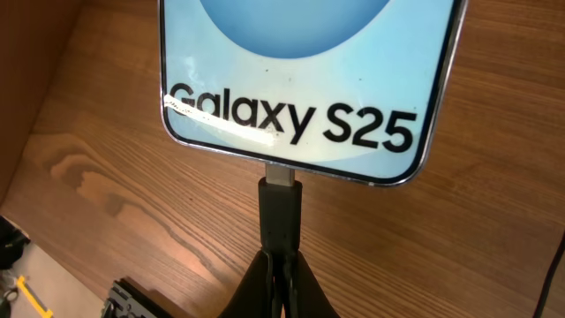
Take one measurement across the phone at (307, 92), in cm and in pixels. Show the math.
Physical size ≈ 7.0 cm
Edges: (161, 92), (443, 92)
Apparent size = 443 − 161 = 282 px
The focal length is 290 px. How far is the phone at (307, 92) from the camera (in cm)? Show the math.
Depth = focal length × physical size ÷ apparent size = 290 × 7.0 ÷ 282 = 7.2 cm
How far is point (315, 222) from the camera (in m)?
0.404
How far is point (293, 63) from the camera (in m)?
0.066
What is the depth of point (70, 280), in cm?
153.5
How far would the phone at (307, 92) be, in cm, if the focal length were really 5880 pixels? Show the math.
Depth = focal length × physical size ÷ apparent size = 5880 × 7.0 ÷ 282 = 146.0 cm
